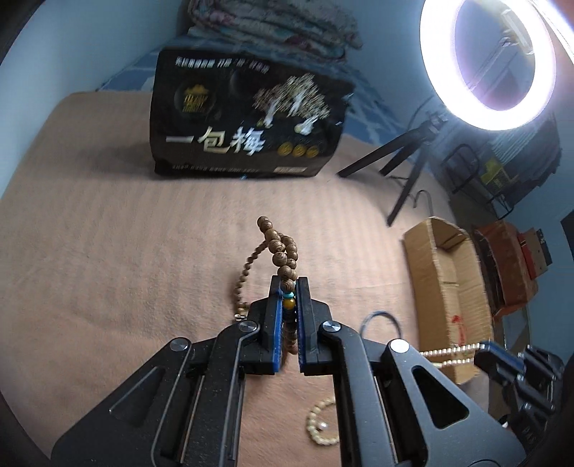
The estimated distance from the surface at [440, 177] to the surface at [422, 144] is 1.666m.
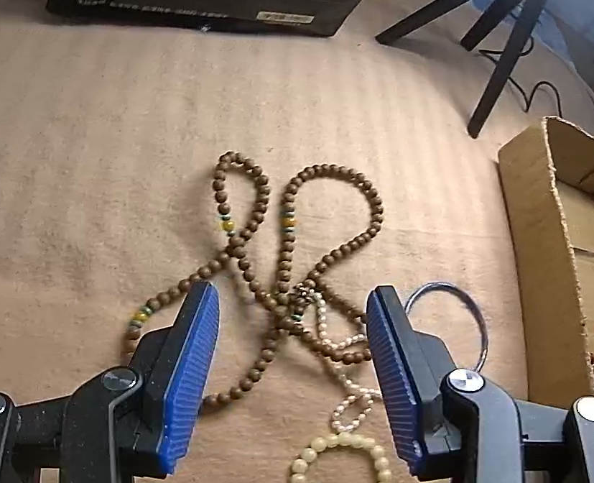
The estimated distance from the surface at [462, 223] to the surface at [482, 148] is 0.095m.
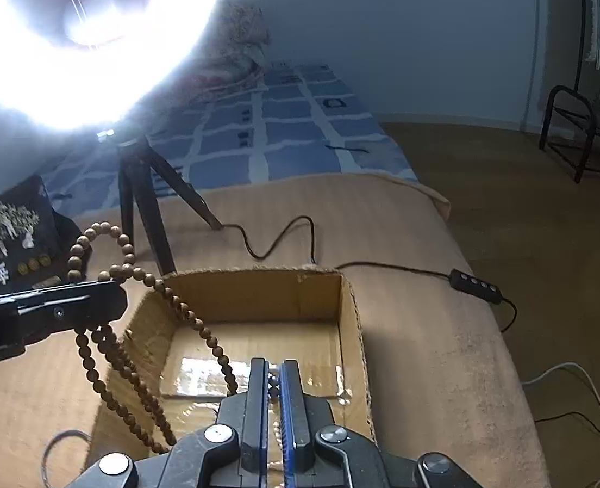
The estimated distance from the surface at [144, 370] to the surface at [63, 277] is 0.222m.
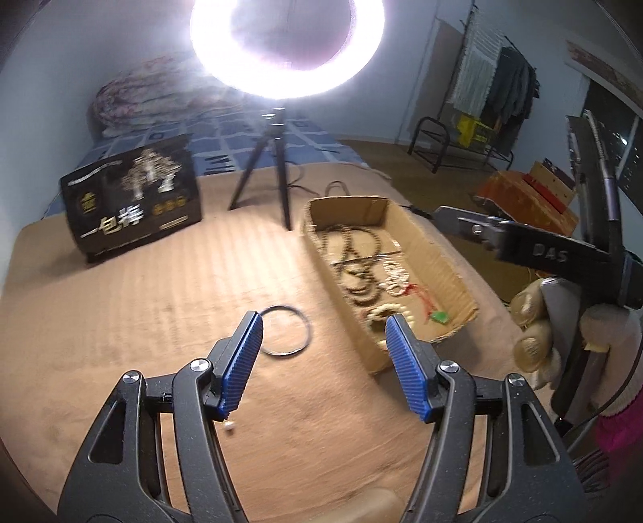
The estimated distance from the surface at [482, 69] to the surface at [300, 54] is 2.025m.
